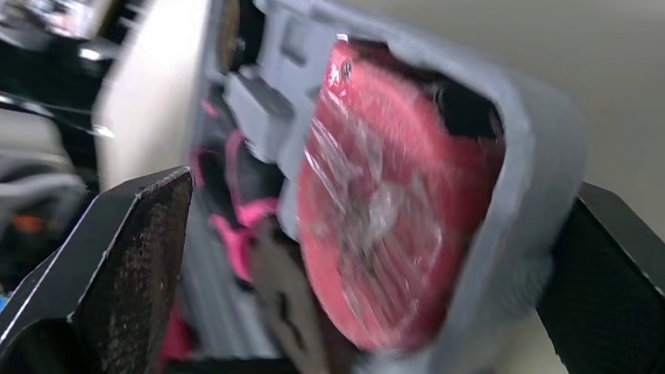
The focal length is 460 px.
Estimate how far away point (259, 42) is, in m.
0.187
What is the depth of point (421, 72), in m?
0.092
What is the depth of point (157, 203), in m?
0.080
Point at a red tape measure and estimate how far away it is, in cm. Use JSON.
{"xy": [394, 210], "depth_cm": 8.5}
